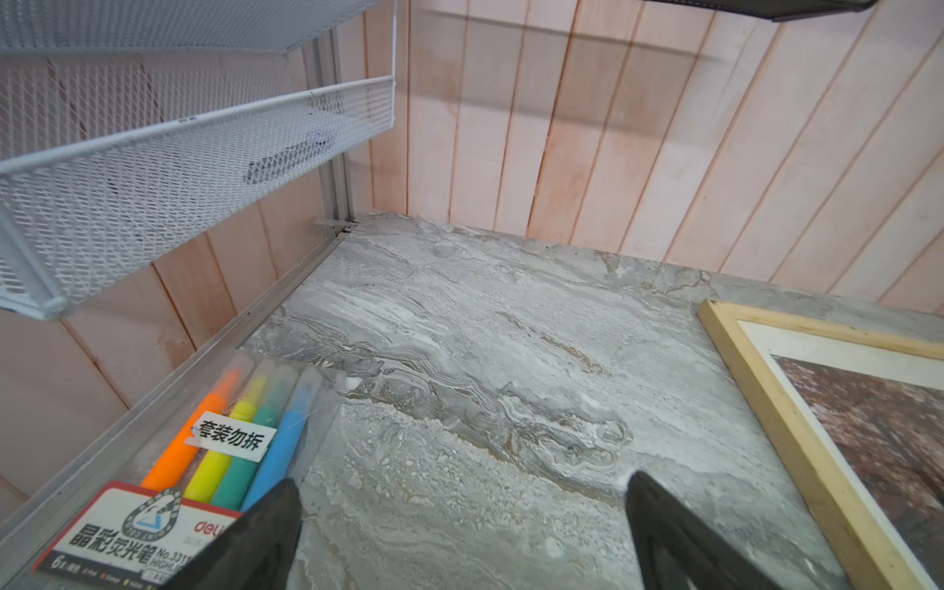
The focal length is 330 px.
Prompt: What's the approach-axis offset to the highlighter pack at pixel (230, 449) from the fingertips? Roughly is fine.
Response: Approximately 3 inches

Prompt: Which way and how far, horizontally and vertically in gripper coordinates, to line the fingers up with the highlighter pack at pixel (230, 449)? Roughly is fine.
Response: 5 inches left, 3 inches down

